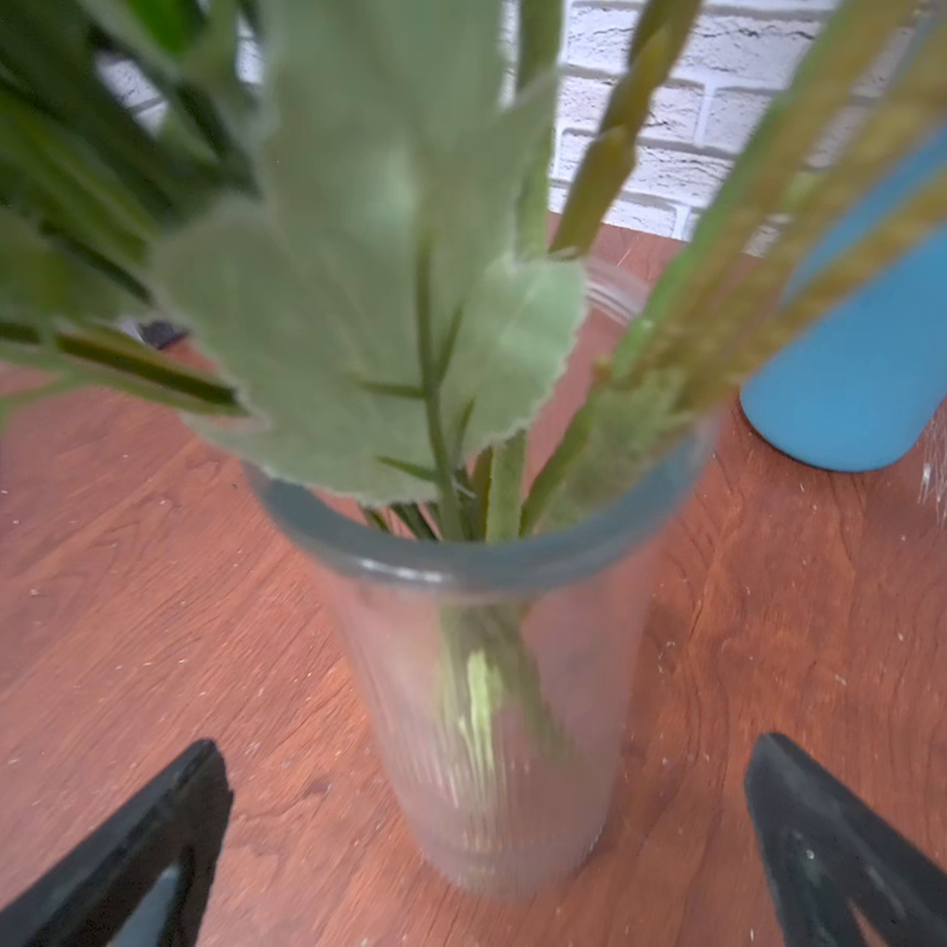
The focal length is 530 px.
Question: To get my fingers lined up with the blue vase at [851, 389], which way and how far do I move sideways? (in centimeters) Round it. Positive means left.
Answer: -19

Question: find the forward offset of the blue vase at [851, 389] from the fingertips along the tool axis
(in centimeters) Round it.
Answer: 20

